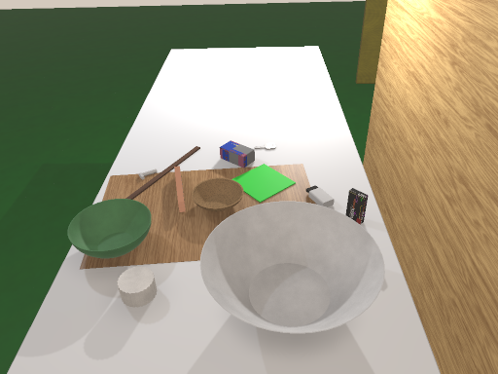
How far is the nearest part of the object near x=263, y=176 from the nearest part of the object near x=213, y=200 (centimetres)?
2 centimeters.
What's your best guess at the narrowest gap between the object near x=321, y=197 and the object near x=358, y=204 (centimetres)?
4 centimeters.
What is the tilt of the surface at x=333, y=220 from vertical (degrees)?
39 deg.
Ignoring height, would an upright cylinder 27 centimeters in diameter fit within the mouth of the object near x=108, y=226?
No.
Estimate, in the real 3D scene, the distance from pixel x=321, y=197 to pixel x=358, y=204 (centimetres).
8 centimeters.
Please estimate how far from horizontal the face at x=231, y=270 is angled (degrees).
49 deg.
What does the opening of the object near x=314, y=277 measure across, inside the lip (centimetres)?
24 centimeters.
